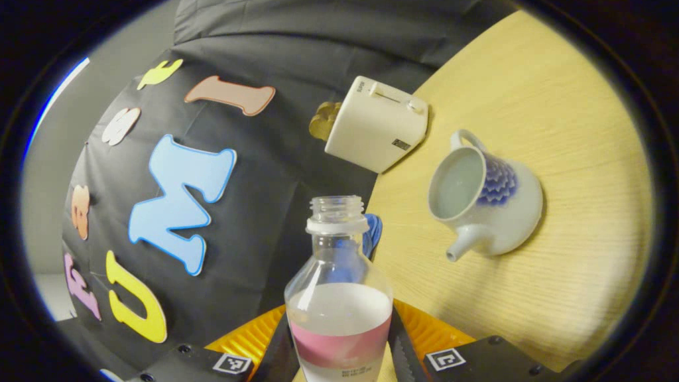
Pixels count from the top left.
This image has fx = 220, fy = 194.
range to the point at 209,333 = 16in
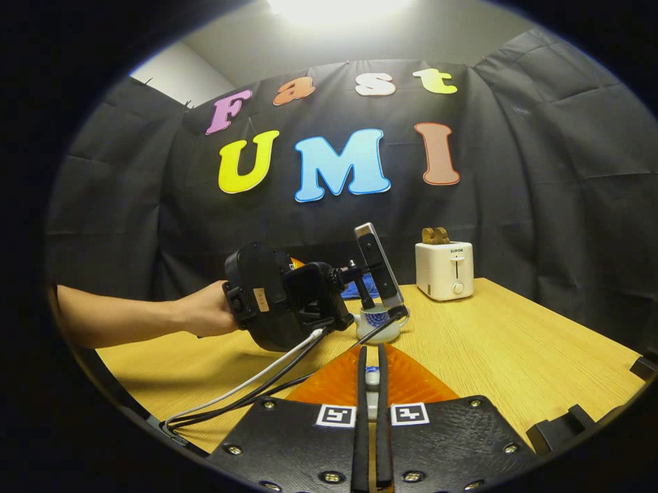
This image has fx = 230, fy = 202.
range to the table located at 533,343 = 7in
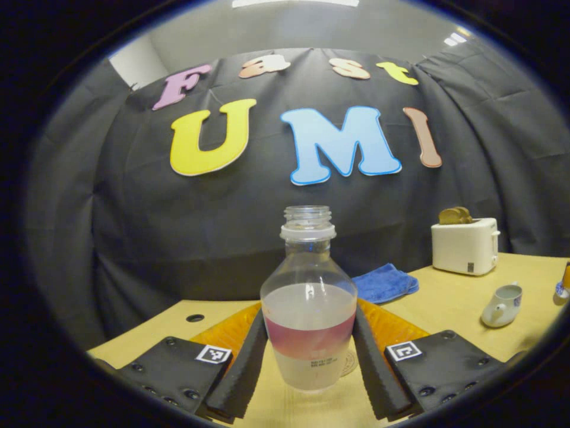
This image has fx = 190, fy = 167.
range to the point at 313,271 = 4in
